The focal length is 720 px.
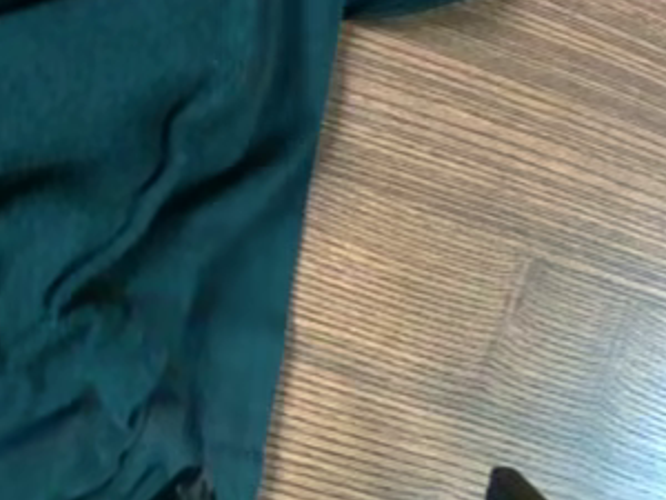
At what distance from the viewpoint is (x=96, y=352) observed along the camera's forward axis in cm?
14.7

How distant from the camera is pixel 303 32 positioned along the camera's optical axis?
171 millimetres

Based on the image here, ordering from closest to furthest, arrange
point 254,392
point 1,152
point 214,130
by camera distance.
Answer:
point 1,152 → point 214,130 → point 254,392

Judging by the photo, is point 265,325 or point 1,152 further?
point 265,325

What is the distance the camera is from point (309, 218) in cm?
19.8

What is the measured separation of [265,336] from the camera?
0.620ft

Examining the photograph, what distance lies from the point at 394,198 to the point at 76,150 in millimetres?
96

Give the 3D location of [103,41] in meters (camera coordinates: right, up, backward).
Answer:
(-0.042, 0.038, -0.132)

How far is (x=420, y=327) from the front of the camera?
20.4cm

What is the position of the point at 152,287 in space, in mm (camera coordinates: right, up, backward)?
(-39, -8, -158)

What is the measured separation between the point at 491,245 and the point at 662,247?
54 millimetres

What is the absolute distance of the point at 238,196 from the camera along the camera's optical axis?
0.563 feet

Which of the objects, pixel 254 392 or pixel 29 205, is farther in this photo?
pixel 254 392

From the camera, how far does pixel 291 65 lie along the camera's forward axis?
0.561ft

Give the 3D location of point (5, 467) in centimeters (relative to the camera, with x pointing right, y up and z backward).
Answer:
(-7.5, -5.0, -16.6)

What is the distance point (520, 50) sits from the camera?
0.206 m

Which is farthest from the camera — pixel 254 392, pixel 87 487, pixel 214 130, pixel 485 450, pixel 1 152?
pixel 485 450

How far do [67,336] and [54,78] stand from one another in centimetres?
5.0

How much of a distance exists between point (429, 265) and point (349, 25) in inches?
2.77

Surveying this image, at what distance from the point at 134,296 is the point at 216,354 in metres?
0.034

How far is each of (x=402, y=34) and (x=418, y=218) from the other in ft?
0.170

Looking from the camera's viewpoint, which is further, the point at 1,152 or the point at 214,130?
the point at 214,130

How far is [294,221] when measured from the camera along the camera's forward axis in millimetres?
194
